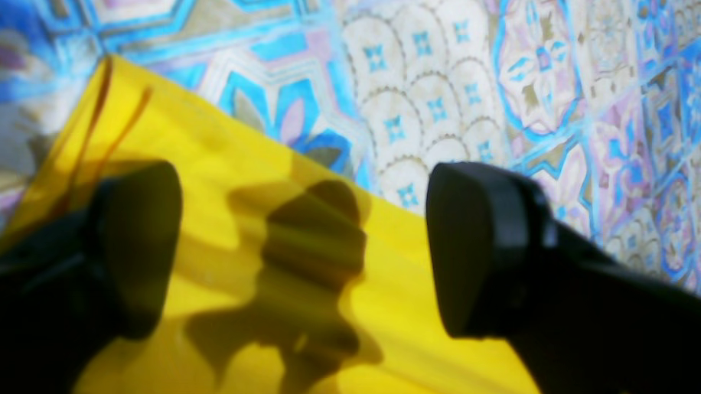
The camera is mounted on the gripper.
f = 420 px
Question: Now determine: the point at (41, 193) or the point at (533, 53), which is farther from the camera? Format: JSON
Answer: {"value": "point at (533, 53)"}

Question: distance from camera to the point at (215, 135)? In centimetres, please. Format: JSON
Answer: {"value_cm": 11.8}

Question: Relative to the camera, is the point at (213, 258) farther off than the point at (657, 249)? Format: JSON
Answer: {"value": false}

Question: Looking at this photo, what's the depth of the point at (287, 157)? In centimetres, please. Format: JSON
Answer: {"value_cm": 13.0}

